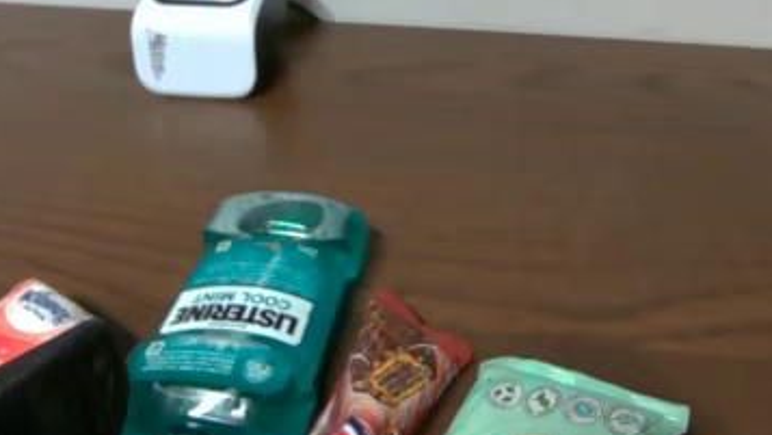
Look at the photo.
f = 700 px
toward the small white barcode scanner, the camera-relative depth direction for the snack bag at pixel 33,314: farther
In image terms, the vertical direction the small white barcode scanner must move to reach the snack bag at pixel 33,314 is down.
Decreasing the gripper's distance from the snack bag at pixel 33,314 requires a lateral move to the left.
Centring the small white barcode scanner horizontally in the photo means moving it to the right.
